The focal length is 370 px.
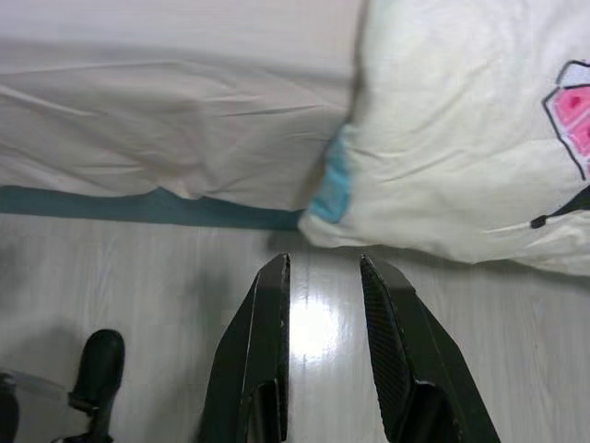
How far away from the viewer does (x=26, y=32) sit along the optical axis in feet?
0.914

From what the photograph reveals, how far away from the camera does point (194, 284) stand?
2.235 feet

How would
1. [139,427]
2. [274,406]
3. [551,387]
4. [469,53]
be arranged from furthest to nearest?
[551,387], [139,427], [469,53], [274,406]

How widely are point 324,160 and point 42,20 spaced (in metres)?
0.258

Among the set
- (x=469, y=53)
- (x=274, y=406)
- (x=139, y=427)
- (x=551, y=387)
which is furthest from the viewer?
(x=551, y=387)

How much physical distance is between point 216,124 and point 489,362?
0.700 meters

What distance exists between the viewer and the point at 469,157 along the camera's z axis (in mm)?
332

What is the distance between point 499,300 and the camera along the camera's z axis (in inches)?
29.30

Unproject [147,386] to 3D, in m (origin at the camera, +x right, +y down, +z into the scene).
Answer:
(-0.258, 0.290, 0.632)

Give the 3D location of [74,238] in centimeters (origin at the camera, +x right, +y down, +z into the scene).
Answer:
(-41.9, 4.3, 69.3)

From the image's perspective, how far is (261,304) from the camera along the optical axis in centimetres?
8.4

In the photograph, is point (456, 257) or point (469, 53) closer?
point (469, 53)

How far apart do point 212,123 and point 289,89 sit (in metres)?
0.081

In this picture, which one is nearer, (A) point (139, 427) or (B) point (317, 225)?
(B) point (317, 225)

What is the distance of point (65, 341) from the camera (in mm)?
646

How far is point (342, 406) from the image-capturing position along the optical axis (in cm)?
64.0

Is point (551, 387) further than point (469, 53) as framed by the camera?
Yes

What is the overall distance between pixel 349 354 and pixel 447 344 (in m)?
0.631

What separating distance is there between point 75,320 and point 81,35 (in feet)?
1.786

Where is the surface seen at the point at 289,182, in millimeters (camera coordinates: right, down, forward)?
(-11, -38, 430)

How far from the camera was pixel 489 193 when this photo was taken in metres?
0.355

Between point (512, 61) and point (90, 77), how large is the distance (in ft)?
1.174

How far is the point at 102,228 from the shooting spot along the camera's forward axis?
2.297 feet
